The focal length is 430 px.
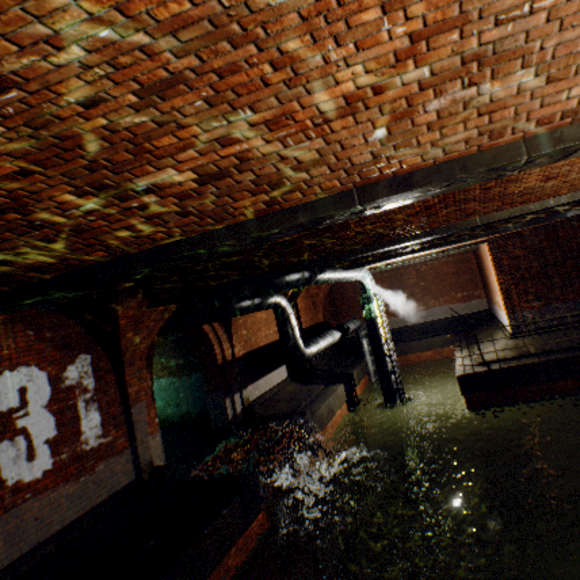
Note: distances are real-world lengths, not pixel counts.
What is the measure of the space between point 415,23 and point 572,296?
17082 millimetres

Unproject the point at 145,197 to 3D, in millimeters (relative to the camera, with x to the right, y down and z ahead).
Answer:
(-993, -663, 3072)

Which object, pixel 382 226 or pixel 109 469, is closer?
pixel 382 226

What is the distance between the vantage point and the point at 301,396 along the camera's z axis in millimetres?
17318

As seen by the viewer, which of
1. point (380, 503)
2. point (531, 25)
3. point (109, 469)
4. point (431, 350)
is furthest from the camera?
point (431, 350)

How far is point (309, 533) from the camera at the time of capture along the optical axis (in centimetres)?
1302

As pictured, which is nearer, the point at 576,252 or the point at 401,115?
the point at 401,115

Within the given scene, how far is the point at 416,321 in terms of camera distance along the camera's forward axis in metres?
27.2

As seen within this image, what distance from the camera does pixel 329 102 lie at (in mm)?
2247

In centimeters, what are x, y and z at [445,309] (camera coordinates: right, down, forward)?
(977, 114, 2659)

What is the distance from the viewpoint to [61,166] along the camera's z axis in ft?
8.35

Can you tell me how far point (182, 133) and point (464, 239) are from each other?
37.4 feet

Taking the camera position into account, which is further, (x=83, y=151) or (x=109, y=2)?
(x=83, y=151)

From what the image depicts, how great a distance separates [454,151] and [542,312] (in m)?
15.6

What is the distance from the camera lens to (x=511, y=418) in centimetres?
1451

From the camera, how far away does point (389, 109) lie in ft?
7.78

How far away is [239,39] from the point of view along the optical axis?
5.59 ft

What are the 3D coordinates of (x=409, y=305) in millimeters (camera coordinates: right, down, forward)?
(7750, 894, 27340)

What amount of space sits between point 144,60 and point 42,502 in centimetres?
891

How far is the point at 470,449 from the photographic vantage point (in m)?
20.1

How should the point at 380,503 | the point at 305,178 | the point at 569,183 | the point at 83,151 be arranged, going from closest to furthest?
the point at 83,151 < the point at 305,178 < the point at 569,183 < the point at 380,503

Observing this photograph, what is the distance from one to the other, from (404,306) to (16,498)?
2289 cm

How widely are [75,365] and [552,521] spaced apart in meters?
14.4
